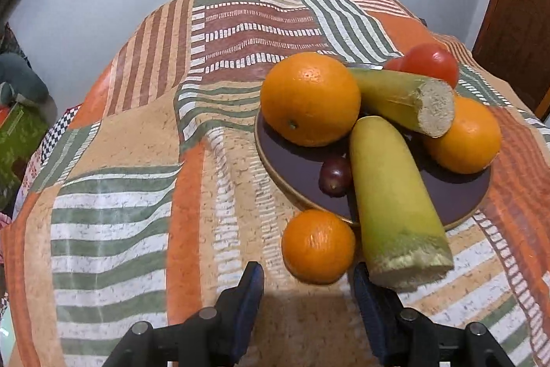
Looking at the small mandarin, how wide is it? Use a full sentence.
The estimated width of the small mandarin is 3.5 centimetres.

Length of the straight line joining the dark plate @ (294, 166) and the tomato @ (430, 61)? Use a full sentence.
The straight-line distance between the dark plate and the tomato is 12.1 centimetres.

